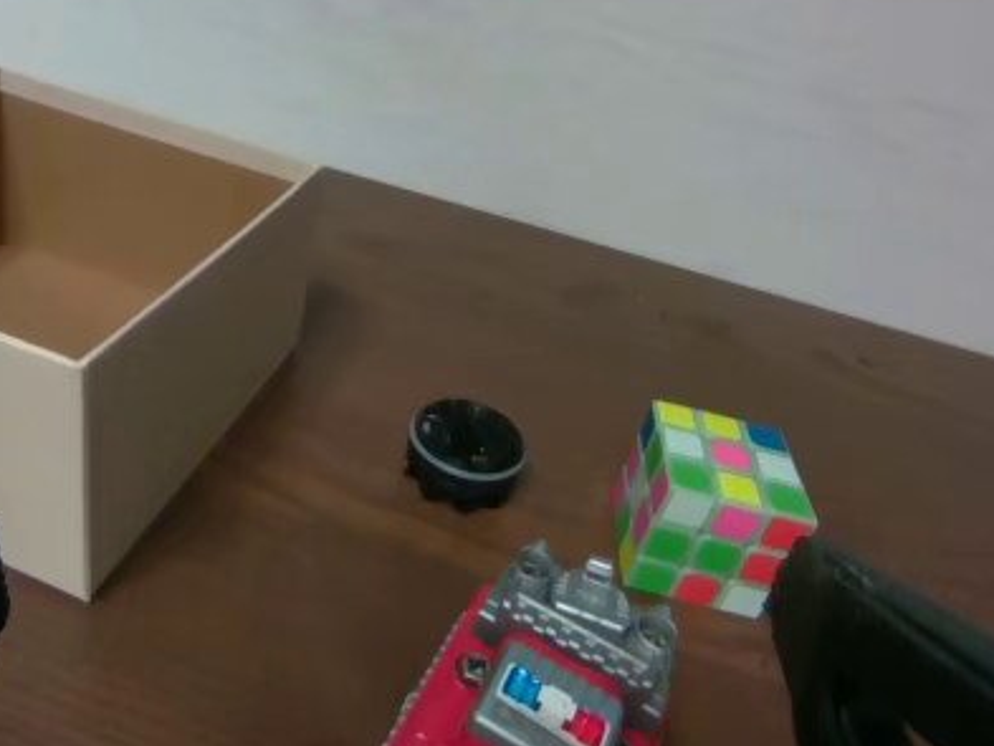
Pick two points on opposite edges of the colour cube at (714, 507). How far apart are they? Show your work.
Physical span ≈ 7.4 cm
Edges: (691, 599), (736, 420)
Apparent span = √((736 − 691)² + (599 − 420)²) = 185 px
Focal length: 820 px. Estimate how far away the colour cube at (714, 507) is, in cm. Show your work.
Depth = focal length × physical span / apparent span = 820 × 7.4 / 185 = 32.8 cm
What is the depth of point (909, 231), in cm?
55.1
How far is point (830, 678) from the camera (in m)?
0.08
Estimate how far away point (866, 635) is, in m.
0.08
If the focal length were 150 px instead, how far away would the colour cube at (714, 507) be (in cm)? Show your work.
Depth = focal length × physical span / apparent span = 150 × 7.4 / 185 = 6.0 cm
